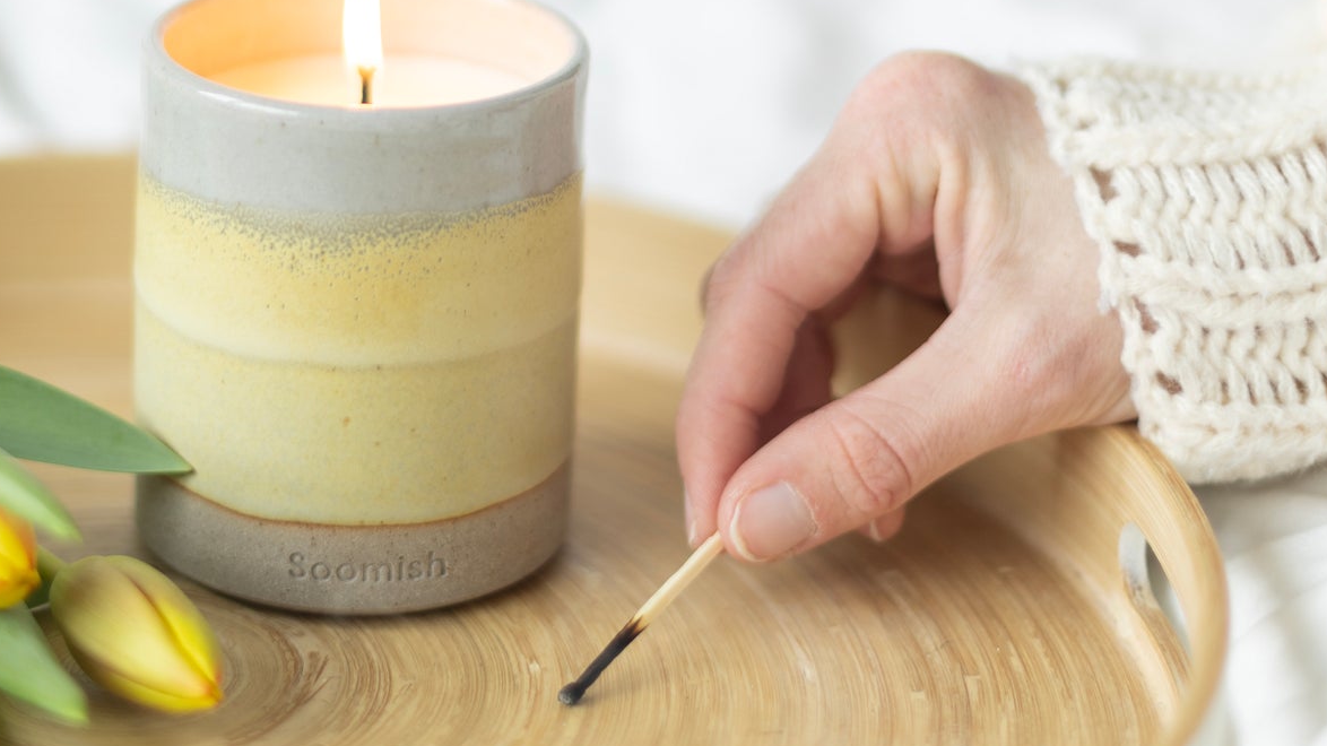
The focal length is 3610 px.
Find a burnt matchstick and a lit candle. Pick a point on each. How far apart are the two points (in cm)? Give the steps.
Burnt matchstick: at (641, 621), depth ≈ 58.0 cm
Lit candle: at (360, 291), depth ≈ 58.0 cm
Difference across the image ≈ 7.0 cm
Depth difference = 58.0 − 58.0 = 0.0 cm
Total distance = √(difference across the image² + depth difference²) = √(7.0² + 0.0²) = 7.0 cm
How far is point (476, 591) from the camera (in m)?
0.60
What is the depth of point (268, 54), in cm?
64.7
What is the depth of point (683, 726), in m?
0.57
